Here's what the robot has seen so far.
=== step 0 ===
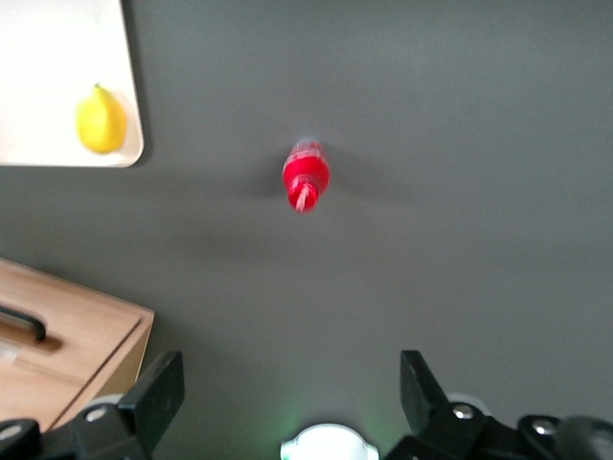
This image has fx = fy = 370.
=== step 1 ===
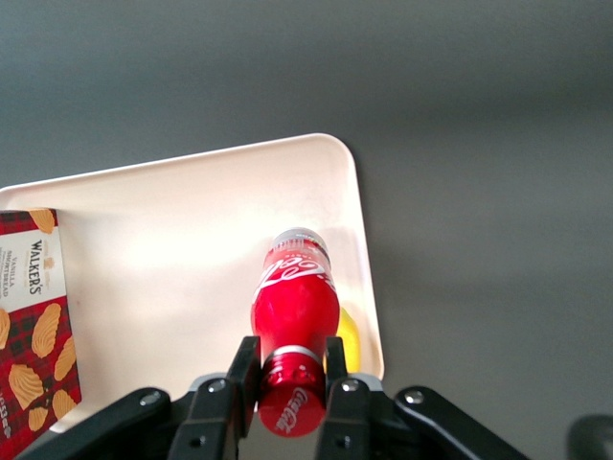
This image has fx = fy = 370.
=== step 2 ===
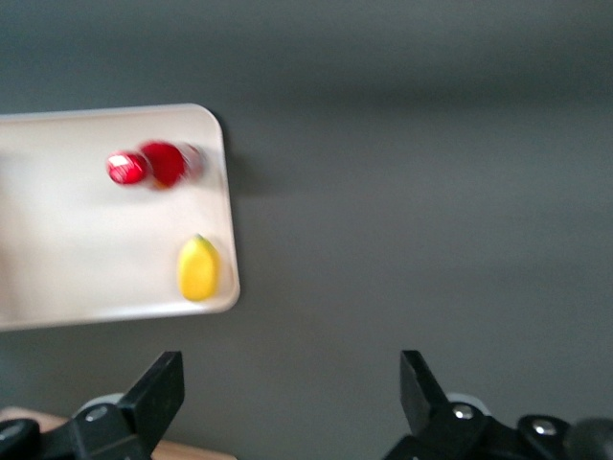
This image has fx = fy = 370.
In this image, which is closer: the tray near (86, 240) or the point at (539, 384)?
the tray near (86, 240)
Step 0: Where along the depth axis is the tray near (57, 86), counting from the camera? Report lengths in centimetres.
around 46.9 cm
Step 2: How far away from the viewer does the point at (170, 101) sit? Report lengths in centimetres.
around 45.0 cm
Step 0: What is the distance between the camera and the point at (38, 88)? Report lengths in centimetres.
around 47.0 cm
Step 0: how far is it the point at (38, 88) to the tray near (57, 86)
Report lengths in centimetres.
around 2.6 cm
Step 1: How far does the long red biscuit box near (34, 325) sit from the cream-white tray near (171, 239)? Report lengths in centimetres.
around 14.3 cm
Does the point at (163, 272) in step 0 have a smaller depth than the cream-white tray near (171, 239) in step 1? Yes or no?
no
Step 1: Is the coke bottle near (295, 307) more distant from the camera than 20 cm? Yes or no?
no
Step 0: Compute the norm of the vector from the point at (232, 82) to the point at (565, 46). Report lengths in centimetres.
around 40.5 cm
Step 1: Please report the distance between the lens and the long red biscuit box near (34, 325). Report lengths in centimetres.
around 33.5 cm
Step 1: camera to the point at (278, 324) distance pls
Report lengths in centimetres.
around 15.7 cm
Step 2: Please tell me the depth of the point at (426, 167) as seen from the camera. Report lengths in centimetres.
around 48.8 cm
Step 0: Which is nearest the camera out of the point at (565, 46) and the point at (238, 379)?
the point at (565, 46)
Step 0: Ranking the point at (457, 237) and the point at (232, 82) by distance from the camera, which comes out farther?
the point at (457, 237)
